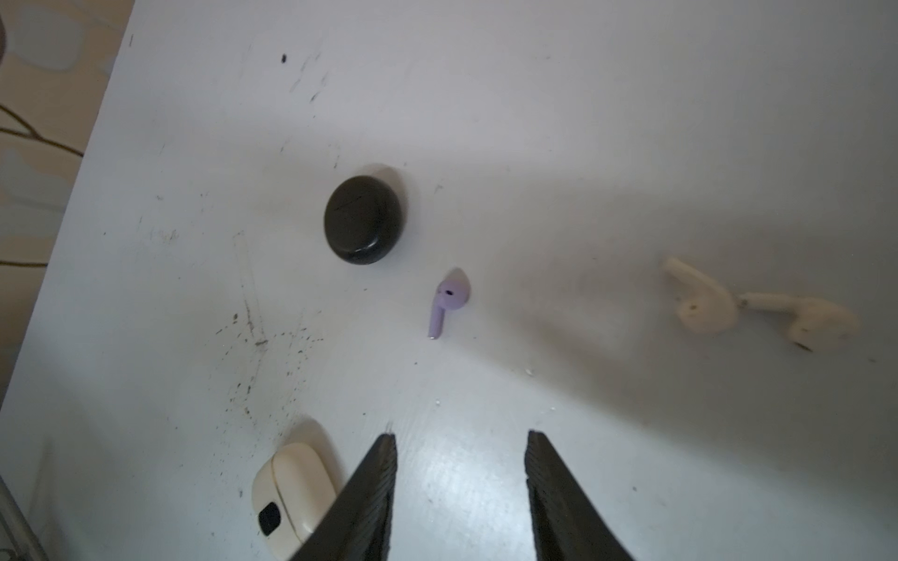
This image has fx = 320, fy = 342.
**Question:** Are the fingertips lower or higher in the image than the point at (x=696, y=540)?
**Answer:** Higher.

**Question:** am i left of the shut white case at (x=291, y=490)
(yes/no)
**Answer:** No.

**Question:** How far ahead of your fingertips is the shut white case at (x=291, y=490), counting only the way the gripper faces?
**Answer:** 4.1 centimeters.

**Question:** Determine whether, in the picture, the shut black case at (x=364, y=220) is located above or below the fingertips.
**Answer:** Above.

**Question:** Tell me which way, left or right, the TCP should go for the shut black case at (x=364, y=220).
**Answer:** Left.

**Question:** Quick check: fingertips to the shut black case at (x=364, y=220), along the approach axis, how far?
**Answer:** 11.0 centimeters.

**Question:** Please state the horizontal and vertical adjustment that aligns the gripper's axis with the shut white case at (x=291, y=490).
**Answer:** 9.0 centimeters left, 8.7 centimeters down.

